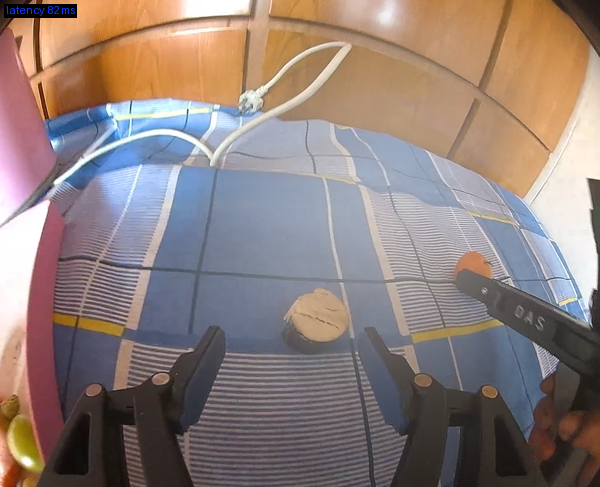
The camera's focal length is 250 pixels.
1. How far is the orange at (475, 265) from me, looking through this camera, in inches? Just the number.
6.8
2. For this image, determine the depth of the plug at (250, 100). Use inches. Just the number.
11.6
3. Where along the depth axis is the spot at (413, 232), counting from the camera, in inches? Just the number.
8.7
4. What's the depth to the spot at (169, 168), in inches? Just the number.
7.6
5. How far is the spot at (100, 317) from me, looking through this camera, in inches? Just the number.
4.2
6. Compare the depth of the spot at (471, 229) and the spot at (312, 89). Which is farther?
spot at (471, 229)
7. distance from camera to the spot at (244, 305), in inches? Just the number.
5.5
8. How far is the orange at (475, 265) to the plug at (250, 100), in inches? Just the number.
12.9
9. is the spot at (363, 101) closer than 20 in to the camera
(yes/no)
Yes
